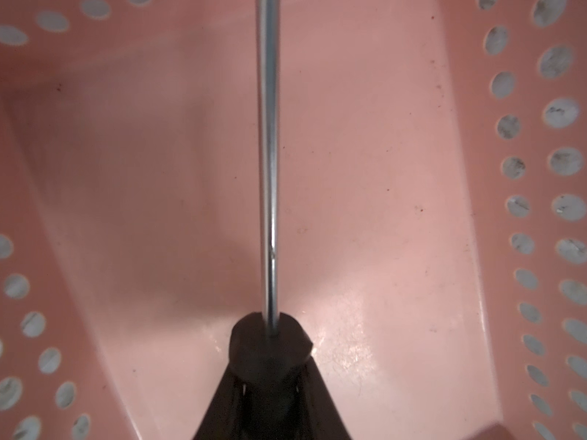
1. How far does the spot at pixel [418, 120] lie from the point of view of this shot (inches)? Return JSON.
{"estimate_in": 4}
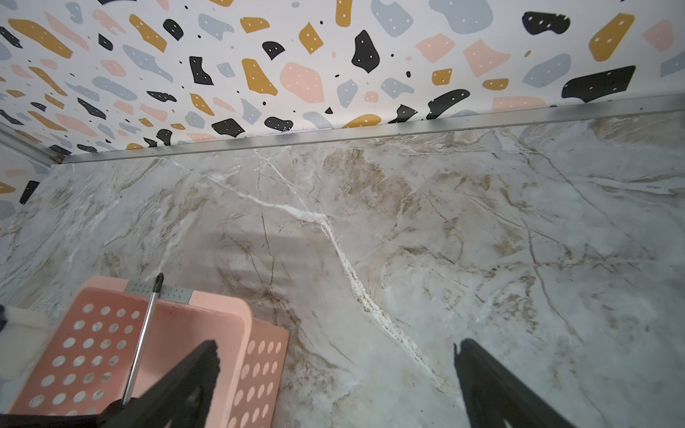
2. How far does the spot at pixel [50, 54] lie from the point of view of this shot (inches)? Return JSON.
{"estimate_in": 13}
